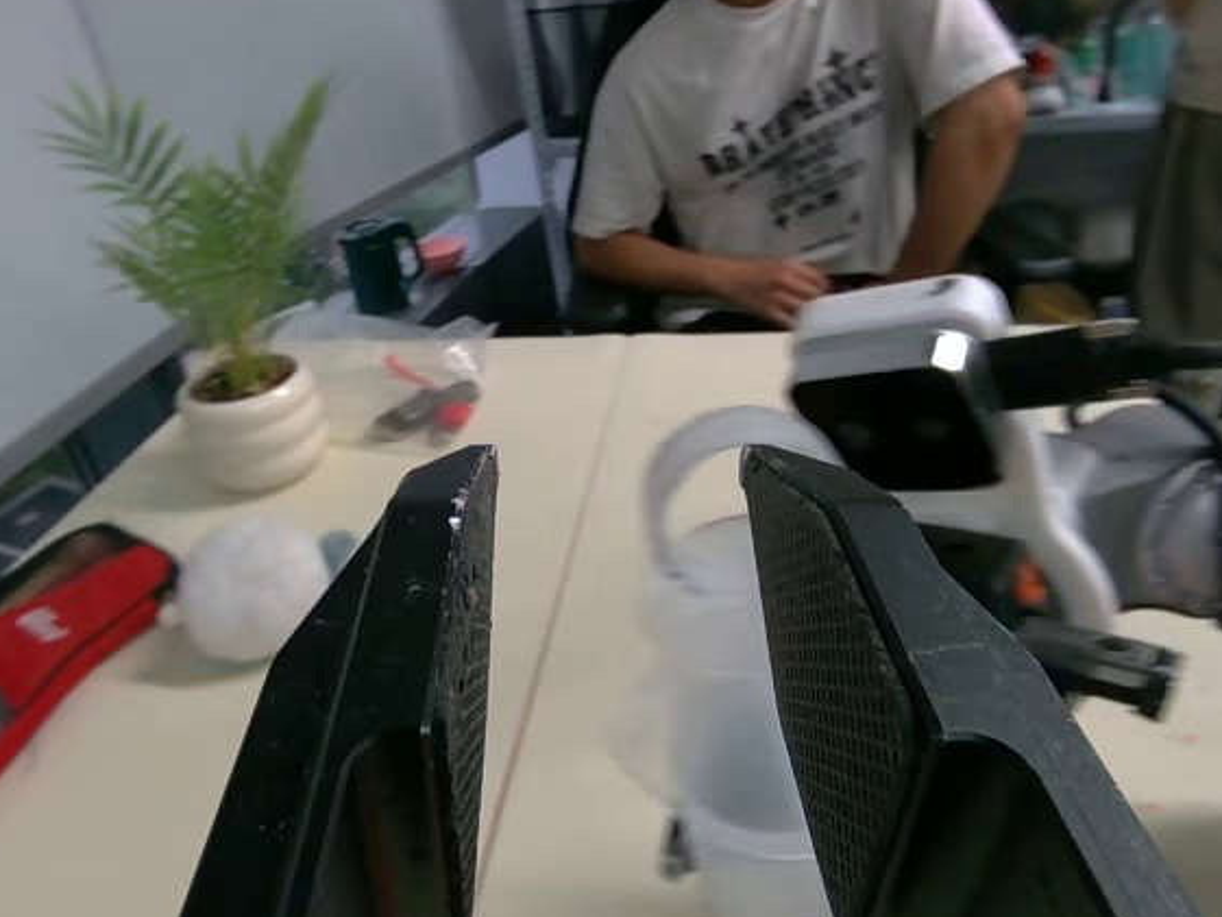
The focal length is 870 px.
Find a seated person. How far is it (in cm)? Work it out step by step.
Pixel: (800, 92)
Edges: (608, 69), (1013, 155)
Apparent size = √((1013 − 608)² + (155 − 69)²) = 414 px
Real size ≈ 49.0 cm
Distance = focal length × real size ÷ apparent size = 870 × 49.0 ÷ 414 = 103.0 cm
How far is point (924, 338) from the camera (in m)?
0.19
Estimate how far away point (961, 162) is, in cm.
98.5
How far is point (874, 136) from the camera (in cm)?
102.0
